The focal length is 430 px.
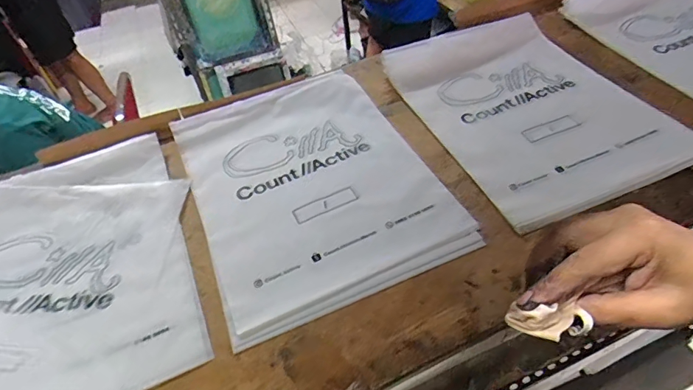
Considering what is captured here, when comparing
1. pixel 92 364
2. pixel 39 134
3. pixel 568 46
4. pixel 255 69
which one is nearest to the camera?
pixel 92 364

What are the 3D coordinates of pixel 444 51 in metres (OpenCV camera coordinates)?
(0.158, -0.231, 0.689)

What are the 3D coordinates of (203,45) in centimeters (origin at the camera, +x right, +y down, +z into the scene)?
(-73.9, -77.7, 227.1)

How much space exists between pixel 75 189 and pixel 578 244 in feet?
1.893

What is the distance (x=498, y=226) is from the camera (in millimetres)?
456

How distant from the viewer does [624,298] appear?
27.7 cm

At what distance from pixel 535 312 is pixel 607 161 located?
0.321 m

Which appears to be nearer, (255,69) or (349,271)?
(349,271)

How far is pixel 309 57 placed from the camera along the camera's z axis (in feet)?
9.159

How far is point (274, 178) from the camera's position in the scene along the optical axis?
542 mm

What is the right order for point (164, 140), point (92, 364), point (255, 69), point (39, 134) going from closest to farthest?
1. point (92, 364)
2. point (164, 140)
3. point (39, 134)
4. point (255, 69)

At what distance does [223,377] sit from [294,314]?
0.082m

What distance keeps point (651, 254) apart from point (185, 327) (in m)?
0.387

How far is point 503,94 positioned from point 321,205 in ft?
1.030

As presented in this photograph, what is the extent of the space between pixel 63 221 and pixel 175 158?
0.489ft

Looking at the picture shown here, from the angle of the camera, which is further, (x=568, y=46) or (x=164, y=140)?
(x=568, y=46)

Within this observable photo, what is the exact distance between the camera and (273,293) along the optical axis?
1.413 feet

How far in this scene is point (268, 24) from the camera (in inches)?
90.79

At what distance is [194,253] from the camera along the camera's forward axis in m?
0.473

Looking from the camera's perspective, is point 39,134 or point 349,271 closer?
point 349,271

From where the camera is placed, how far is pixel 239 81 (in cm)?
234.7

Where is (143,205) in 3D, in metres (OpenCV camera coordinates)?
(-0.248, 0.013, 0.534)

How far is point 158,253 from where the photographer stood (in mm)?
481
